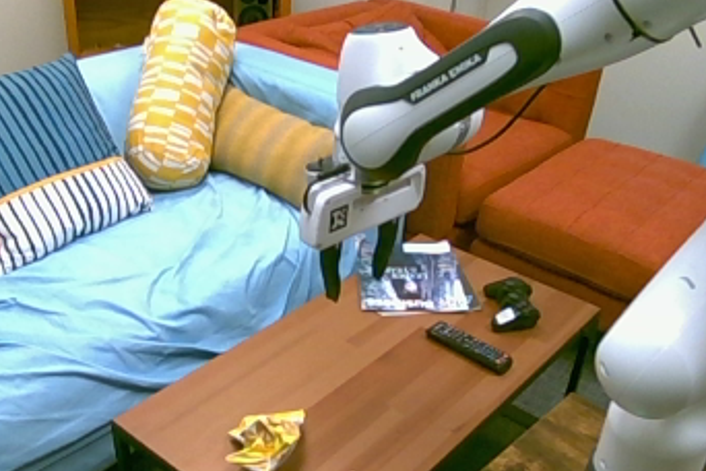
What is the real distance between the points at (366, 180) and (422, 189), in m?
0.133
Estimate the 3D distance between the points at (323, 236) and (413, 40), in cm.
24.7
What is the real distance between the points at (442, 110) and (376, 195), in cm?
26.1
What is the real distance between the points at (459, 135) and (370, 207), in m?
0.177
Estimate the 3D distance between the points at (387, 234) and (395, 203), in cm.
4.9
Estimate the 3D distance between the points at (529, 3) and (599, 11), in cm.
6.0
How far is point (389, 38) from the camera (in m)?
0.898
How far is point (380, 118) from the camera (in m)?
0.823
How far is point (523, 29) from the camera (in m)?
0.714
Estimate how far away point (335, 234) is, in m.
1.016
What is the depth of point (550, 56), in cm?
71.6
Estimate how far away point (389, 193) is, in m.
1.052
